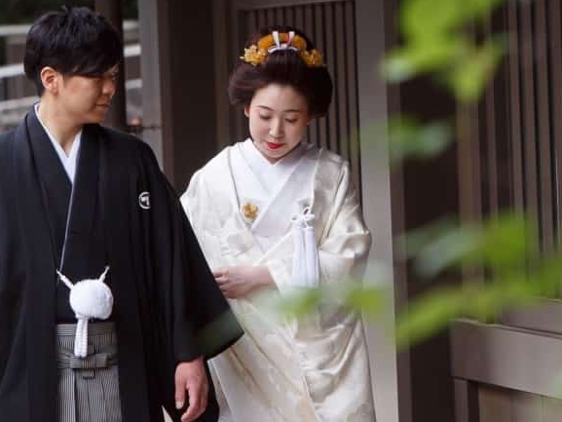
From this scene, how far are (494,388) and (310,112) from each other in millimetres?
1089

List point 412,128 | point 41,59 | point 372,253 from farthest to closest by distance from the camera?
point 372,253
point 41,59
point 412,128

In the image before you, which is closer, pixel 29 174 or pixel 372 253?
pixel 29 174

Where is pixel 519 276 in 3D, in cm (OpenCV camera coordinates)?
(19, 5, 290)

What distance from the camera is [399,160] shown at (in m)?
10.6

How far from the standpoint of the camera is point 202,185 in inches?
421

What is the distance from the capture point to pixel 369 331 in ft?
37.6

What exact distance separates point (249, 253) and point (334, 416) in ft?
1.82

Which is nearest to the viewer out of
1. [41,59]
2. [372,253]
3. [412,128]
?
[412,128]

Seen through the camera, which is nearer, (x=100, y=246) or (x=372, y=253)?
(x=100, y=246)

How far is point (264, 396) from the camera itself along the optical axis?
1037cm

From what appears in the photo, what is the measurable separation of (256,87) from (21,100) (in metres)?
25.7

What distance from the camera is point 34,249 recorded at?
30.8 feet

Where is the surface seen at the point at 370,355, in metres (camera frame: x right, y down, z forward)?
(0.29, 0.46, 11.39)

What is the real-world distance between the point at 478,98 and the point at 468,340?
77 cm

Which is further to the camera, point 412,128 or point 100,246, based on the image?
point 100,246

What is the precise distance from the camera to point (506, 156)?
34.7 feet

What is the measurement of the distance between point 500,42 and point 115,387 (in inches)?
254

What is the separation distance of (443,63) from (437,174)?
7896 millimetres

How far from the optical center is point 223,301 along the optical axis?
9880 millimetres

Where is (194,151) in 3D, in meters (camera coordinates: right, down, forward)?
(-0.33, -0.23, 13.79)

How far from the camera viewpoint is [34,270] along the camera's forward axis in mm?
9378

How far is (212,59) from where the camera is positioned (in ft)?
45.5
